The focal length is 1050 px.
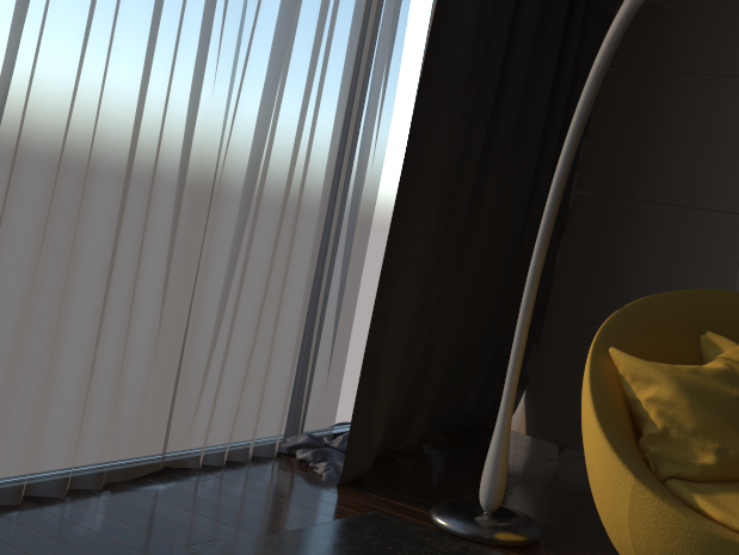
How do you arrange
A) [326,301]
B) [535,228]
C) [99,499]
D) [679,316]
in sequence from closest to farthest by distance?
1. [99,499]
2. [679,316]
3. [326,301]
4. [535,228]

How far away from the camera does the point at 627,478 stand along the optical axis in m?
2.88

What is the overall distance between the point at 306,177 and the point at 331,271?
0.49 m

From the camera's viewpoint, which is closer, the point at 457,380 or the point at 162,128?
the point at 162,128

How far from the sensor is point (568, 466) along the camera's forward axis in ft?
16.9

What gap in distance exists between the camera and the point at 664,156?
17.7ft

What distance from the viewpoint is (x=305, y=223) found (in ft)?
13.8

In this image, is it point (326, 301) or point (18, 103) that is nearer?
point (18, 103)

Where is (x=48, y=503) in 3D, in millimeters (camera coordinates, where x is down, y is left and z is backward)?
(664, 934, -3266)

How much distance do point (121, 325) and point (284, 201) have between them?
0.85 meters

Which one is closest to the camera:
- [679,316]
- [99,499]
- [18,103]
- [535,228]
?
[18,103]

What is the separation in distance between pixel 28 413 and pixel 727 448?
2027 mm

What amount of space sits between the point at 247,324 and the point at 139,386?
0.57 meters

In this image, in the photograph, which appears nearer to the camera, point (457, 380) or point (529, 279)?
point (529, 279)

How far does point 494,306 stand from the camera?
5099mm

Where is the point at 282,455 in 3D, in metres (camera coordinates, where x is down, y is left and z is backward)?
(0.72, 0.35, -4.38)

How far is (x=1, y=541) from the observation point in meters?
2.88

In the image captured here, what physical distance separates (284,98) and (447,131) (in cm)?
67

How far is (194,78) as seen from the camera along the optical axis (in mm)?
3443

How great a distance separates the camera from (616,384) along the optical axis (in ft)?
10.6

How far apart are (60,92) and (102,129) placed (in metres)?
0.24

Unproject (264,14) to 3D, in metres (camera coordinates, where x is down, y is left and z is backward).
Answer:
(-0.92, 0.36, -3.77)

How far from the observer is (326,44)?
4.08 meters
